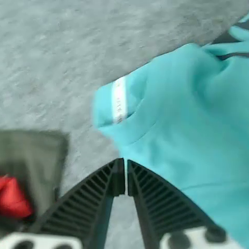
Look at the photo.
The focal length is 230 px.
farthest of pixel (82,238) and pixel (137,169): Pixel (137,169)
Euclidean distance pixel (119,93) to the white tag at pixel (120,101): 0.7 cm
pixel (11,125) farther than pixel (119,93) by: 4.4 cm
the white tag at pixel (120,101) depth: 20.4 cm
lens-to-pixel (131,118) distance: 19.9 cm
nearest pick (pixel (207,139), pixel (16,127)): Pixel (207,139)
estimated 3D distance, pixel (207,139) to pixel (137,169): 8.7 cm
